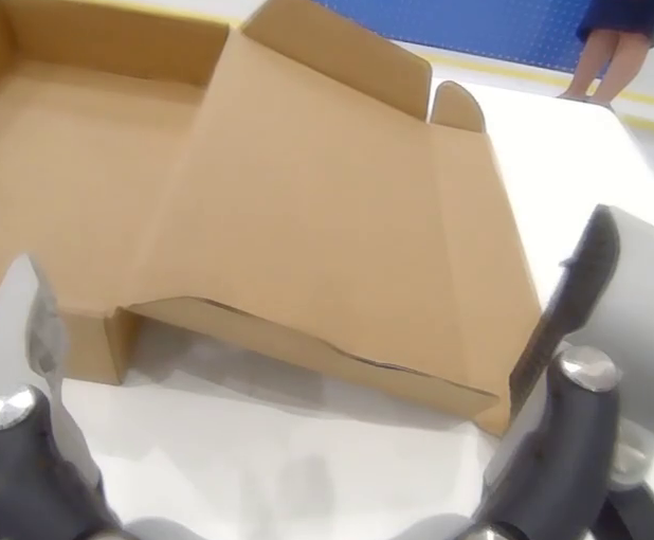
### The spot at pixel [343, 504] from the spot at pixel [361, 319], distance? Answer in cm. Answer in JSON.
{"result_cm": 9.7}

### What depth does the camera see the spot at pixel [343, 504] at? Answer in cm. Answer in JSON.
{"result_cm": 26.5}

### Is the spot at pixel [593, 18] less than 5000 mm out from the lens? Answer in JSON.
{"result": true}

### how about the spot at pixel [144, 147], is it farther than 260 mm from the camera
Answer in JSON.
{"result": true}

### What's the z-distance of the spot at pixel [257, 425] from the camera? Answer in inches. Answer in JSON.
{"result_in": 11.1}

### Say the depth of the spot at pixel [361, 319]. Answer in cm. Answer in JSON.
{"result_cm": 30.1}

